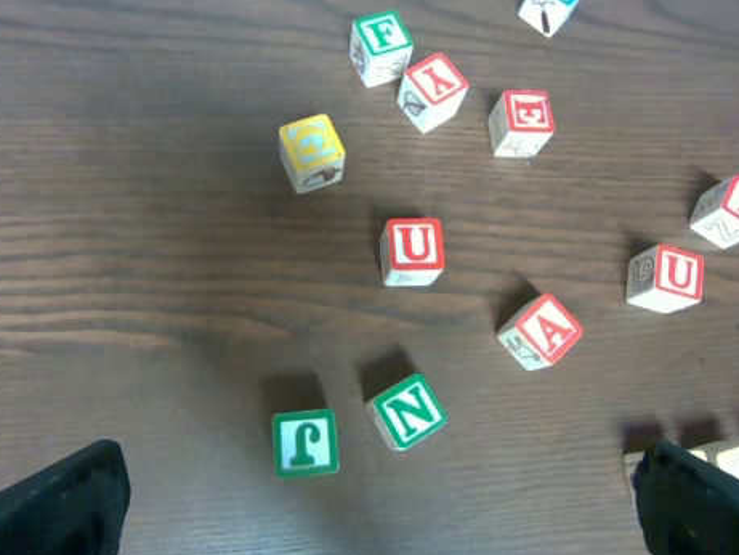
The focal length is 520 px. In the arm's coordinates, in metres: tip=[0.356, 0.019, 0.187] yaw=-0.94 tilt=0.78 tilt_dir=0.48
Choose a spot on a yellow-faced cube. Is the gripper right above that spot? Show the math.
Yellow-faced cube: at (306, 137)
Where the gripper would land: (323, 463)
Error right in the picture ≈ -0.016 m
Error up in the picture ≈ 0.176 m
Picture right, in the arm's axes = (cos(yaw), sin(yaw)) = (cos(-0.94), sin(-0.94)) = (0.590, -0.808)
Picture up, in the arm's axes = (-sin(yaw), cos(yaw)) = (0.808, 0.590)
Move = error right * picture right + error up * picture up = -0.016 * (0.590, -0.808) + 0.176 * (0.808, 0.590) = (0.133, 0.117) m
Target = tip + move = (0.356, 0.019) + (0.133, 0.117) = (0.489, 0.136) m
Distance to move = sqrt(0.133^2 + 0.117^2) = 0.177 m
Lined up (within 0.02 m)? 0.177 >= 0.02, so no
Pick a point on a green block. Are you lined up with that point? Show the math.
Green block: at (303, 429)
Where the gripper would land: (323, 463)
Error right in the picture ≈ -0.010 m
Error up in the picture ≈ 0.016 m
Picture right, in the arm's axes = (cos(yaw), sin(yaw)) = (cos(-0.94), sin(-0.94)) = (0.590, -0.808)
Picture up, in the arm's axes = (-sin(yaw), cos(yaw)) = (0.808, 0.590)
Move = error right * picture right + error up * picture up = -0.010 * (0.590, -0.808) + 0.016 * (0.808, 0.590) = (0.007, 0.018) m
Target = tip + move = (0.356, 0.019) + (0.007, 0.018) = (0.363, 0.037) m
Distance to move = sqrt(0.007^2 + 0.018^2) = 0.019 m
Lined up (within 0.02 m)? 0.019 < 0.02, so yes
